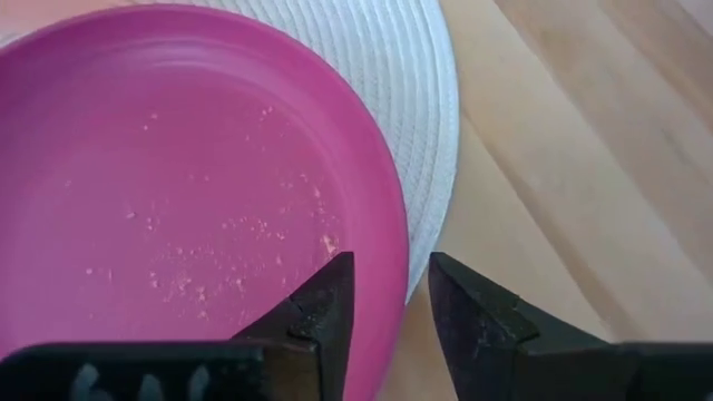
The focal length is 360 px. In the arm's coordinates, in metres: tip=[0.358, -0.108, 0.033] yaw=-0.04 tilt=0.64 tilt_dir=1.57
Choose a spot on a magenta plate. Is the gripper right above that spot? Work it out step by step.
Magenta plate: pixel (168, 179)
Going straight down, the gripper lands at: (390, 272)
Gap right in the image: about -0.089 m
Gap up in the image: about 0.038 m
Image right, in the arm's axes = (cos(yaw), sin(yaw)) = (cos(-0.04), sin(-0.04)) = (0.999, -0.040)
Image up, in the arm's axes = (-sin(yaw), cos(yaw)) = (0.040, 0.999)
Move = gap right * image right + gap up * image up = -0.089 * (0.999, -0.040) + 0.038 * (0.040, 0.999) = (-0.087, 0.042) m
Target = tip + move = (0.358, -0.108) + (-0.087, 0.042) = (0.271, -0.066) m
Length of the move = sqrt((-0.087)^2 + 0.042^2) = 0.097 m
Lined up (within 0.02 m)? 0.097 >= 0.02, so no
